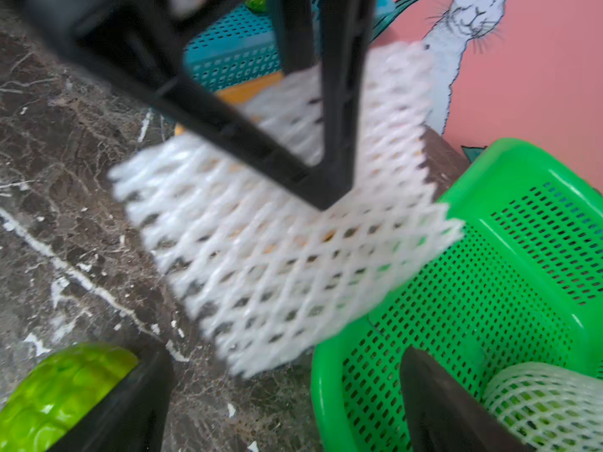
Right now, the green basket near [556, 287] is 414 millimetres from the gripper tips.
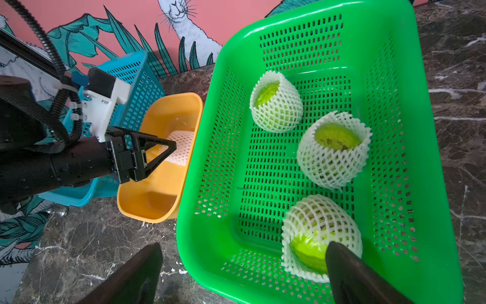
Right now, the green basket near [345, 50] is 333 millimetres from the gripper tips.
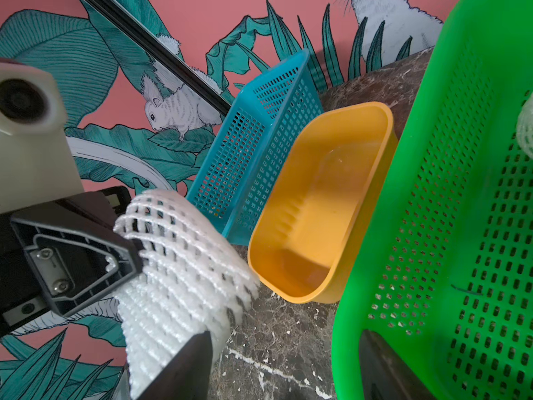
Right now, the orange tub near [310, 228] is 268 millimetres from the gripper tips.
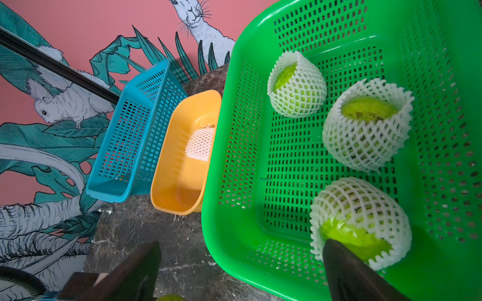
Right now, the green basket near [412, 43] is 297 millimetres from the gripper tips.
